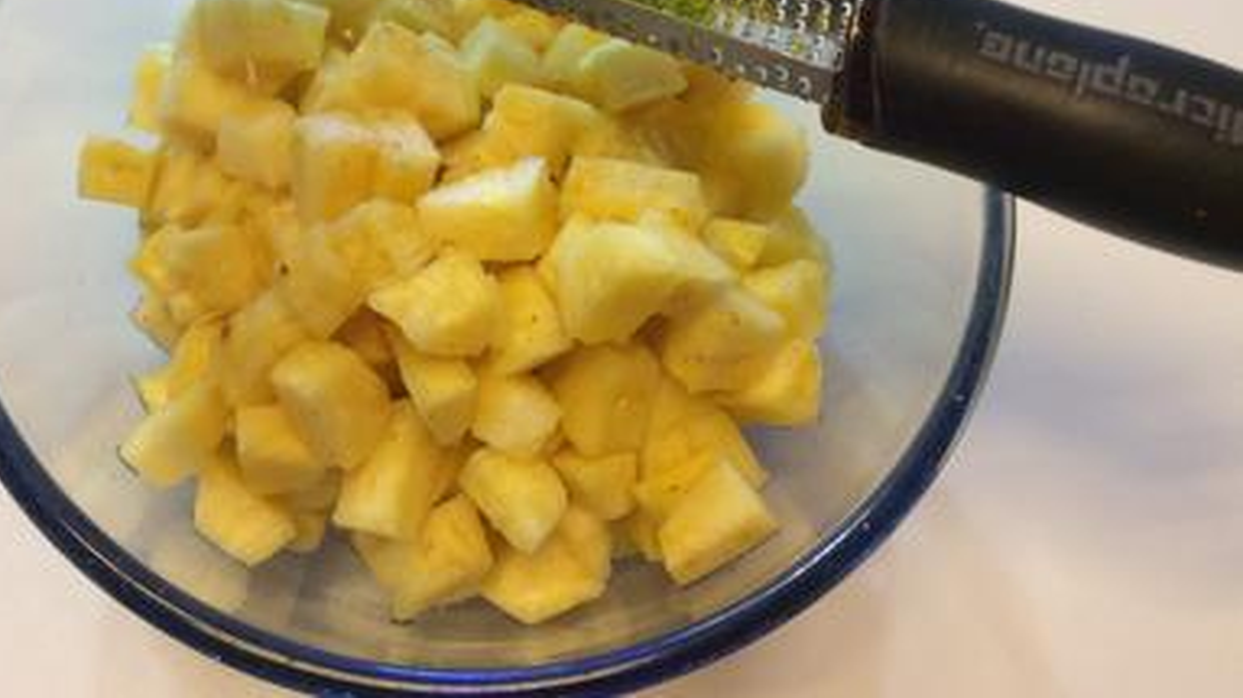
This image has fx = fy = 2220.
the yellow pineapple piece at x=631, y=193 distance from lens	46.9cm
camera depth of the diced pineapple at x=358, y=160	47.3cm
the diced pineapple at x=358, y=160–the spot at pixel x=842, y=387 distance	12.3cm
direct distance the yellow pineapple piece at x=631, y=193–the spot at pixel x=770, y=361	4.6cm
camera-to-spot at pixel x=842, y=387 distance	50.3cm
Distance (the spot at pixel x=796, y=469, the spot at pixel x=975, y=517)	5.8cm
